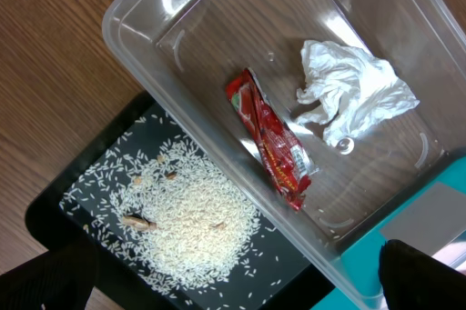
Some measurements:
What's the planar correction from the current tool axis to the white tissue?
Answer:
97 mm to the right and 9 mm up in the gripper frame.
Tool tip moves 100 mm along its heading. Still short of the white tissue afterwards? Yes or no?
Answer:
Yes
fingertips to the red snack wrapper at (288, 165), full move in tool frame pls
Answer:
The fingertips will meet the red snack wrapper at (288, 165) after a gripper-frame move of 47 mm to the right, 70 mm down and 180 mm forward.
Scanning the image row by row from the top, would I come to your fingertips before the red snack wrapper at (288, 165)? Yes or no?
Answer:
No.
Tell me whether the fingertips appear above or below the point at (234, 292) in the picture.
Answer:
In the picture, the fingertips are above the point at (234, 292).
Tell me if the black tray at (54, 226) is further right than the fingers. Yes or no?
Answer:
No
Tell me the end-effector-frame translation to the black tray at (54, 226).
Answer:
In the gripper frame, the offset from the fingertips to the black tray at (54, 226) is 188 mm to the left, 130 mm down and 159 mm forward.
